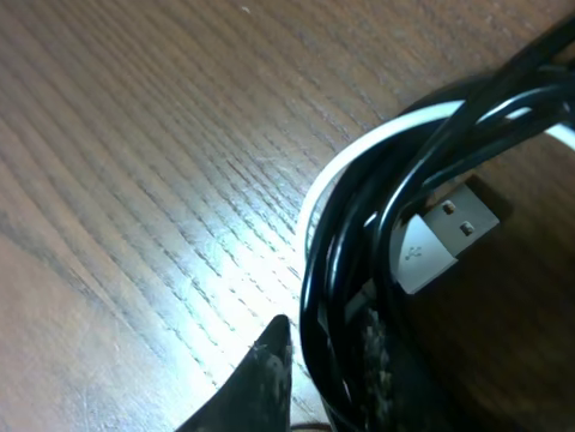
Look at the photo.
Who's closer to the camera, point 40,358 or point 176,231? Return JSON.
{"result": "point 176,231"}

Point 368,141 is how far from the camera in inches? Return JSON.
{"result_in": 3.4}

Which one is deeper in the image, point 445,105 or point 168,59? Return JSON.
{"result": "point 168,59"}

From point 168,59, how far is point 368,141 in inches? Return JSON.
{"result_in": 2.5}

Straight-line distance, point 158,309 to point 62,379 in inches? Return JSON.
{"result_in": 2.0}

How far would I have to move to get from point 40,358 to point 445,105 in a straight line in inches? Return JSON.
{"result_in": 6.1}

